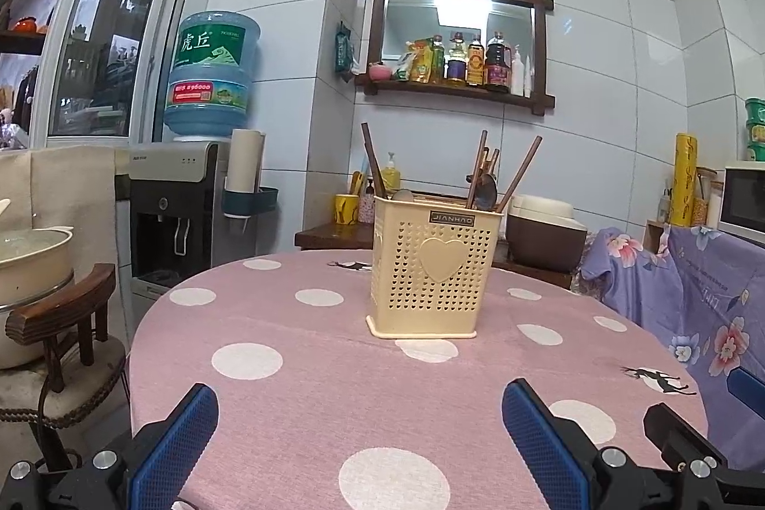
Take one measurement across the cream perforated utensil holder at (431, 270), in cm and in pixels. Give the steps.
Actual span ≈ 13.5 cm
Opposite edges: (372, 265), (487, 275)
Apparent span = sqrt((487 - 372)^2 + (275 - 265)^2) = 115 px
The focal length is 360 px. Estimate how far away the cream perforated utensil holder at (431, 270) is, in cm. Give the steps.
Depth = focal length * actual span / apparent span = 360 * 13.5 / 115 = 42.3 cm
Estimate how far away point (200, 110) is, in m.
0.824
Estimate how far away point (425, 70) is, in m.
1.131
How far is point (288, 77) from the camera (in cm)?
96.3
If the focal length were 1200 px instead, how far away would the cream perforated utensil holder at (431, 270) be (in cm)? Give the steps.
Depth = focal length * actual span / apparent span = 1200 * 13.5 / 115 = 140.9 cm
